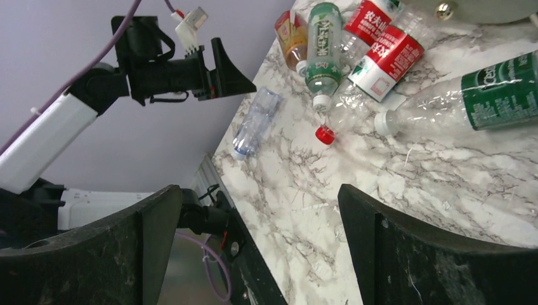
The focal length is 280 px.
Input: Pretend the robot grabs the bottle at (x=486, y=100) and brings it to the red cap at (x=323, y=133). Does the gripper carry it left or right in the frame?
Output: left
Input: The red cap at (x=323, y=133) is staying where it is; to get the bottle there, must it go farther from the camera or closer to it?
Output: farther
